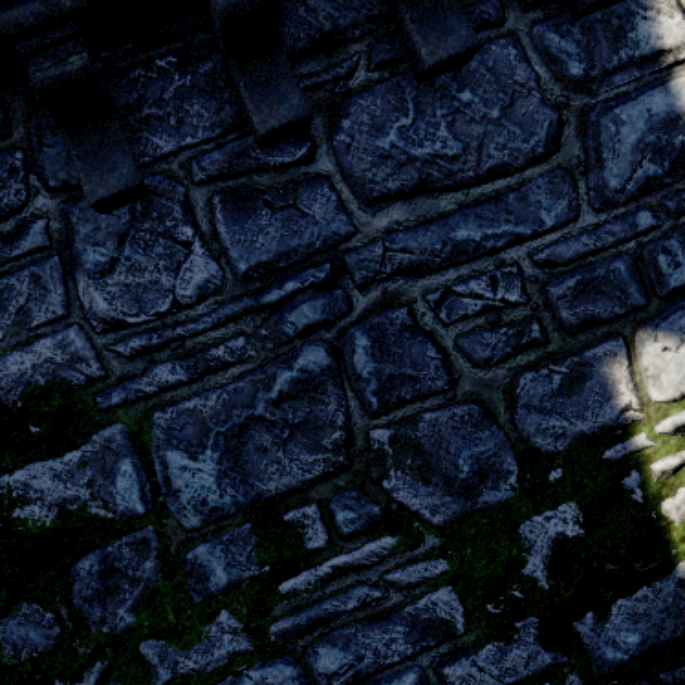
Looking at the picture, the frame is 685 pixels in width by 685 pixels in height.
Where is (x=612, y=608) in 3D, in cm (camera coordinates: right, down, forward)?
(163, 166, 386)

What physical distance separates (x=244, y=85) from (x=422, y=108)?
1.05 m

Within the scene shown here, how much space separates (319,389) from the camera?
3490 mm

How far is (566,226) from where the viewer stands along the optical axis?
3756mm

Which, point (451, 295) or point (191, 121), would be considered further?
point (451, 295)

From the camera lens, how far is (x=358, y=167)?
3508mm

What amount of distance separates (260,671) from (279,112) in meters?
3.26

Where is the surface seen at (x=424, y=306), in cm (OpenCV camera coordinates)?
(45, -21, 360)

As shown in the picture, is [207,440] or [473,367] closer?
[207,440]

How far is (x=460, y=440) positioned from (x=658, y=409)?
1.24m

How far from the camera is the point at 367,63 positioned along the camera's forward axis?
3.51m

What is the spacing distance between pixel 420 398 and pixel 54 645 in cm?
264

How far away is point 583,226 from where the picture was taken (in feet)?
12.4

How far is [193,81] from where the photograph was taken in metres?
3.32

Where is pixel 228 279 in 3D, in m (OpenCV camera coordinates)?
(-0.69, -0.37, 3.38)

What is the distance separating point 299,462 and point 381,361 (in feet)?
2.55

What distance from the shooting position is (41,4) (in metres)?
2.75

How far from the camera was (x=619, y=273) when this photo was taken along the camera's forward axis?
3.82 meters

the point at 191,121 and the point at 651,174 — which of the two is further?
the point at 651,174

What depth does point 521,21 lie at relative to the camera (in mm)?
3676

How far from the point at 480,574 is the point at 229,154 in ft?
9.62
